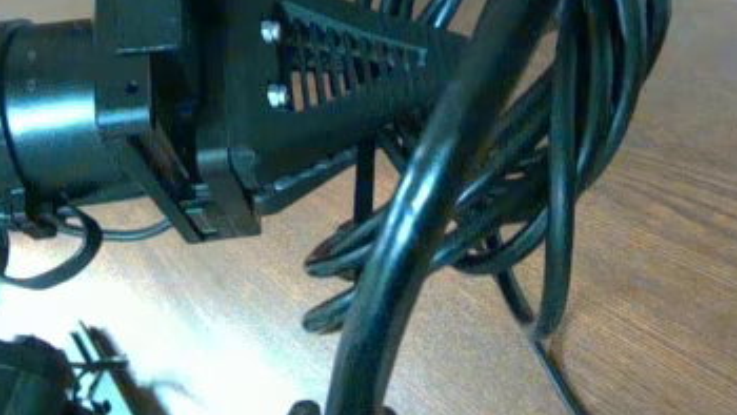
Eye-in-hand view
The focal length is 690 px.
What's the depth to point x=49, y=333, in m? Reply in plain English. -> The z-distance from the camera to point x=49, y=333 is 0.717 m.
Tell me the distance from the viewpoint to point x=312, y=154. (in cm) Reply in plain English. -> Relative to the camera, point x=312, y=154 sits at a depth of 20.0 cm.
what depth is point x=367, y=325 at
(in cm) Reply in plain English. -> From the viewpoint of this photo, point x=367, y=325 is 7.9 cm away.
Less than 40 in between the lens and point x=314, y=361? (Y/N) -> Y.
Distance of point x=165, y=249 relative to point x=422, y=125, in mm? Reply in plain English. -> A straight line from point x=422, y=125 to point x=165, y=249 would be 530 mm long.
